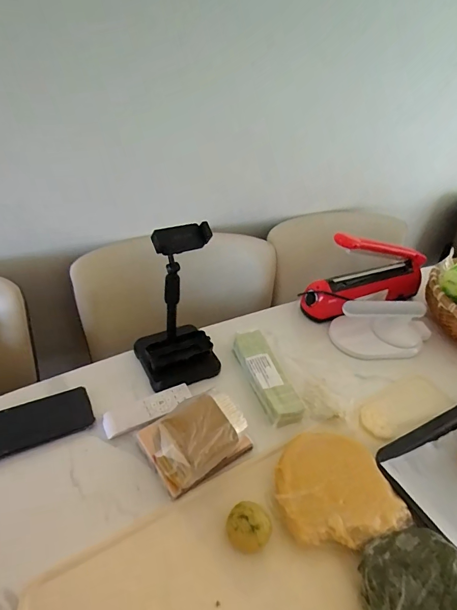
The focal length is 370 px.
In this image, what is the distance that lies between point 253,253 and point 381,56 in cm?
54.6

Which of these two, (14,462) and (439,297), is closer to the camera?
(14,462)

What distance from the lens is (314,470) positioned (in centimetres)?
49.6

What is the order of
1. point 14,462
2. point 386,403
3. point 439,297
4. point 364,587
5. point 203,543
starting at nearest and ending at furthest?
point 364,587 < point 203,543 < point 14,462 < point 386,403 < point 439,297

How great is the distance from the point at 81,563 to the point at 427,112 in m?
1.289

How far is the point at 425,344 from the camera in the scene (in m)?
0.783

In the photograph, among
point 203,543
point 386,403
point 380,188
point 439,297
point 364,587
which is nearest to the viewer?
point 364,587

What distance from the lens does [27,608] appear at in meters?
0.386

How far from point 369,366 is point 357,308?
0.115m

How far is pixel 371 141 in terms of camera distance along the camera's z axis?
42.16 inches

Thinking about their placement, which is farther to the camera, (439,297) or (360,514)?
(439,297)

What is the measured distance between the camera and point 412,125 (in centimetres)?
108.5

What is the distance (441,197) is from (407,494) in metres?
1.118

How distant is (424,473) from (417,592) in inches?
7.09

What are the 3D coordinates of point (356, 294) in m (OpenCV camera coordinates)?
(0.272, -0.022, 0.797)

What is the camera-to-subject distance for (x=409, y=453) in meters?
0.543

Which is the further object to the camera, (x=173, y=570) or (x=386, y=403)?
(x=386, y=403)

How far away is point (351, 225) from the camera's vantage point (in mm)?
1045

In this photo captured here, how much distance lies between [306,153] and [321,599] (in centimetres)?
91.5

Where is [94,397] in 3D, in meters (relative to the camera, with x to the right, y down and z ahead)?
(-0.208, 0.143, 0.580)

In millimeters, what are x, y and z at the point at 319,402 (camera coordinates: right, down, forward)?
(148, 158, 609)

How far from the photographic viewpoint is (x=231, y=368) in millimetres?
664

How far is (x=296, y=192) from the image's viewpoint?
3.675ft
